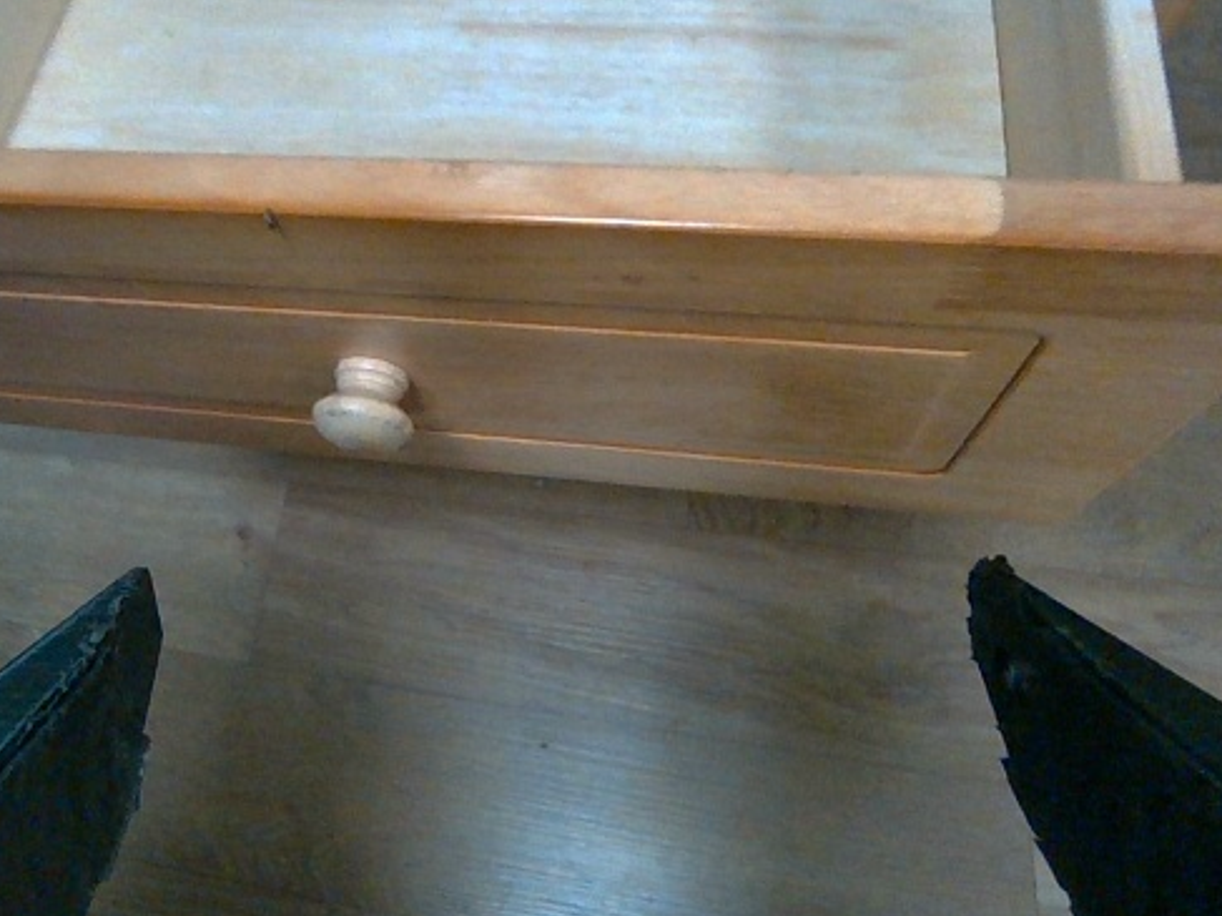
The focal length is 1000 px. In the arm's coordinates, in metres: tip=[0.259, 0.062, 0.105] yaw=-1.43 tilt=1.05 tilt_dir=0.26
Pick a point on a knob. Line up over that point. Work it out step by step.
Knob: pixel (360, 420)
Going straight down, the gripper lands at: (650, 870)
Offset right in the picture ~ -0.054 m
Offset up in the picture ~ 0.076 m
Picture right, in the arm's axes = (cos(yaw), sin(yaw)) = (cos(-1.43), sin(-1.43)) = (0.140, -0.990)
Picture up, in the arm's axes = (-sin(yaw), cos(yaw)) = (0.990, 0.140)
Move = offset right * picture right + offset up * picture up = -0.054 * (0.140, -0.990) + 0.076 * (0.990, 0.140) = (0.068, 0.064) m
New position = tip + move = (0.259, 0.062) + (0.068, 0.064) = (0.327, 0.126) m
Distance to move = sqrt(0.068**2 + 0.064**2) = 0.093 m
Lined up already (within 0.02 m)? 0.093 >= 0.02, so no
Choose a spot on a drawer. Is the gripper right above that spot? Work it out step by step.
Drawer: pixel (696, 109)
Going straight down, the gripper lands at: (650, 870)
Offset right in the picture ~ 0.036 m
Offset up in the picture ~ 0.197 m
Picture right, in the arm's axes = (cos(yaw), sin(yaw)) = (cos(-1.43), sin(-1.43)) = (0.140, -0.990)
Picture up, in the arm's axes = (-sin(yaw), cos(yaw)) = (0.990, 0.140)
Move = offset right * picture right + offset up * picture up = 0.036 * (0.140, -0.990) + 0.197 * (0.990, 0.140) = (0.200, -0.008) m
New position = tip + move = (0.259, 0.062) + (0.200, -0.008) = (0.459, 0.054) m
Distance to move = sqrt(0.200**2 + (-0.008)**2) = 0.200 m
Lined up (within 0.02 m)? 0.200 >= 0.02, so no
